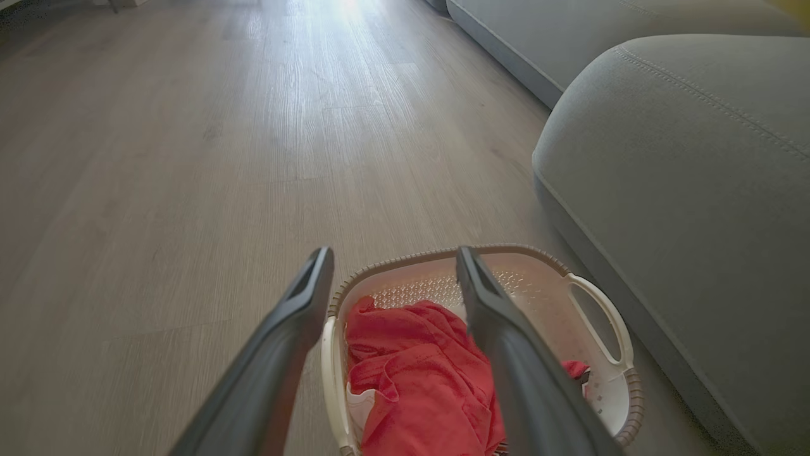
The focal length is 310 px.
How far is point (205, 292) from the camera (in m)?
0.514
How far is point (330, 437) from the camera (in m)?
0.384
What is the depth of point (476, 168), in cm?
76.9
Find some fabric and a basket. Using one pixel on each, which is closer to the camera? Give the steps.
Fabric: at (671, 162), depth ≈ 35.8 cm
Basket: at (403, 280), depth ≈ 40.1 cm
Comparison: 35.8 < 40.1
Answer: fabric
